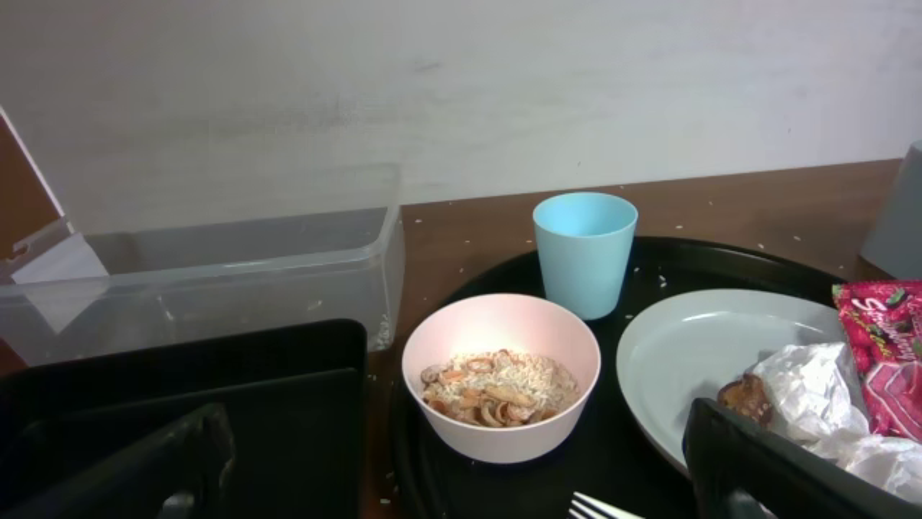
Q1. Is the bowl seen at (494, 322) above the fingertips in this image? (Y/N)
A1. Y

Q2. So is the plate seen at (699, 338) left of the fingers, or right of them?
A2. Right

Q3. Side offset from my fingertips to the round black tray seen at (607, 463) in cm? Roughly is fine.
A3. 8cm right

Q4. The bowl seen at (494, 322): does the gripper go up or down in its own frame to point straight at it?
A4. Down

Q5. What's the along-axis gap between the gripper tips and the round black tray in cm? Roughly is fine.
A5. Roughly 12cm

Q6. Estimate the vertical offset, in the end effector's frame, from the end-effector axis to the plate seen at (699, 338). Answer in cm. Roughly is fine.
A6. 13cm down

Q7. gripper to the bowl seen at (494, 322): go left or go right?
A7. Right

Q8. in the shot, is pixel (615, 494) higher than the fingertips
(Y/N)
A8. N

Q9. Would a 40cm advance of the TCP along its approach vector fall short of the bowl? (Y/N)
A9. N

